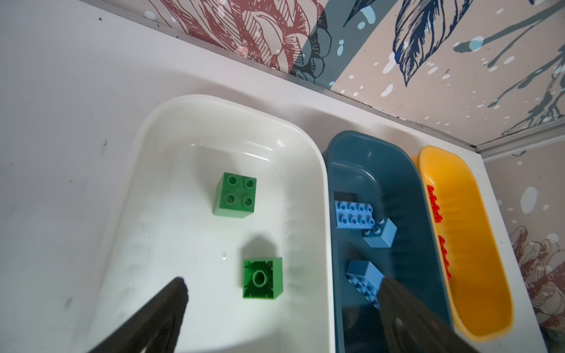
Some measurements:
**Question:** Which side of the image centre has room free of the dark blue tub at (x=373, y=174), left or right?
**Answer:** left

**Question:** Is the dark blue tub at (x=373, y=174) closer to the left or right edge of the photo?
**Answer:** right

